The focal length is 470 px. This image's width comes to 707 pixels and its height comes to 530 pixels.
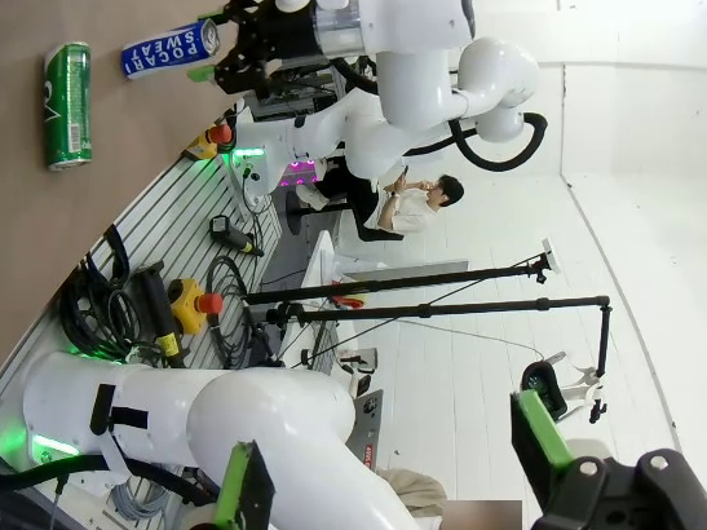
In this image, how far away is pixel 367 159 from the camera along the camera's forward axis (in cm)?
111.1

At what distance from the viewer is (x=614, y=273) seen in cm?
317.7

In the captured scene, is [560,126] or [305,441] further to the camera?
[560,126]

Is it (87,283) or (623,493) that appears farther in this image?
(87,283)

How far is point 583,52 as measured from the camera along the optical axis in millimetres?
3917

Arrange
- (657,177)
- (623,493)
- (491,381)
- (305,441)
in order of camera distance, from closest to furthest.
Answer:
1. (623,493)
2. (305,441)
3. (491,381)
4. (657,177)

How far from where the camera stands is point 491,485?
2068 mm

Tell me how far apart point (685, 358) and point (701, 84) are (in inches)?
126.04

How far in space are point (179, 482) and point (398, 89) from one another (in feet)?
1.78

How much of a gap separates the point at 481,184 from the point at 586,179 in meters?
1.13

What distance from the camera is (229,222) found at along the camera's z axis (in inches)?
42.96

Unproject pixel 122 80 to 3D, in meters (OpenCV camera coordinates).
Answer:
(-0.307, -0.247, 0.536)

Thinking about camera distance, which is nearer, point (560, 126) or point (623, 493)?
point (623, 493)

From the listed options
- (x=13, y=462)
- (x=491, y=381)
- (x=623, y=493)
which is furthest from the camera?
(x=491, y=381)

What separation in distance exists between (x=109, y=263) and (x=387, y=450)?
2058 mm

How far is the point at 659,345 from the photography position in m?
2.51

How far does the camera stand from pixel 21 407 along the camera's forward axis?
459 mm

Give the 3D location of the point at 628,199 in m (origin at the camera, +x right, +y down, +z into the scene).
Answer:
(2.650, -0.667, 3.947)

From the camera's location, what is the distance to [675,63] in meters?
3.65

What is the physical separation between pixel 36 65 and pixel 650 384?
297.8cm

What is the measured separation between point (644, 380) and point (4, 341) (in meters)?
2.93

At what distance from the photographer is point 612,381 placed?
2.41 metres

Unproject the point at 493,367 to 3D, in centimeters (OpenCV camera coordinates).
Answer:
(84.5, 61.8, 268.4)
